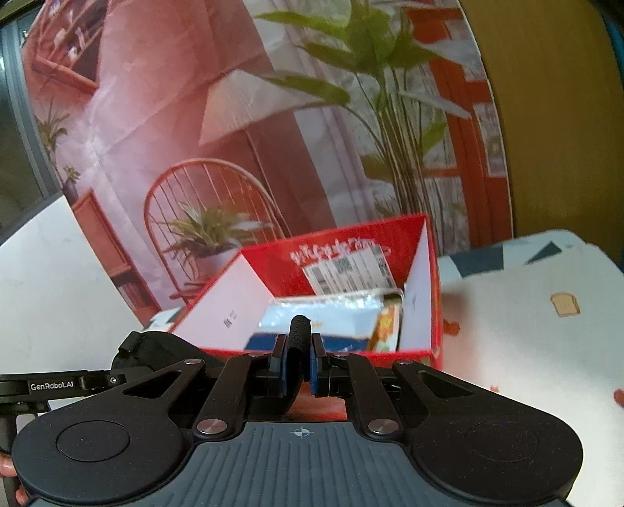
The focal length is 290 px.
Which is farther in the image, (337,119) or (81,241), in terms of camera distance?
(81,241)

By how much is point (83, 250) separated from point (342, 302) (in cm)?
112.1

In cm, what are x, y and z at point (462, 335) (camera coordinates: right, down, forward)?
(20.2, 7.9, 31.4)

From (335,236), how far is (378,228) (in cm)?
6.2

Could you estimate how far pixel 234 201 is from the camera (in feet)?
2.108

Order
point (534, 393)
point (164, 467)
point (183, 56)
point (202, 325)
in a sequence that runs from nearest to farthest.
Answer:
point (164, 467) → point (534, 393) → point (202, 325) → point (183, 56)

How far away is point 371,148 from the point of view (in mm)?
511

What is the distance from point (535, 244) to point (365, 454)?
0.526m

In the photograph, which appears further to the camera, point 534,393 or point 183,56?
point 183,56

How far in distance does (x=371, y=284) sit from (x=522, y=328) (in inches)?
8.95

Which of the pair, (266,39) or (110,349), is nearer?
(266,39)

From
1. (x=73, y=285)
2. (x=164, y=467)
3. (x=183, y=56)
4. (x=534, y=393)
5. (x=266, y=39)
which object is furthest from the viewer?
(x=73, y=285)

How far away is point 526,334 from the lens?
0.263 meters

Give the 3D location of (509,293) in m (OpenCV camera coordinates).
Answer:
(0.293, 0.029, 0.328)

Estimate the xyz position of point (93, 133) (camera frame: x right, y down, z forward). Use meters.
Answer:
(-0.587, -0.397, 0.606)

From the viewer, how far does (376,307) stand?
0.368 m

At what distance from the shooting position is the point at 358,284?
16.83 inches

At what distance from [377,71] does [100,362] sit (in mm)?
1434

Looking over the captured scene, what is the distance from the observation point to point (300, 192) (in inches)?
23.62

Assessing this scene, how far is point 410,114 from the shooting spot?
44.9 cm

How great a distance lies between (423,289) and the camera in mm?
258

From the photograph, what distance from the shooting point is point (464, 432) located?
0.049 meters

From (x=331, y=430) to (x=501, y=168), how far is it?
60.1 centimetres
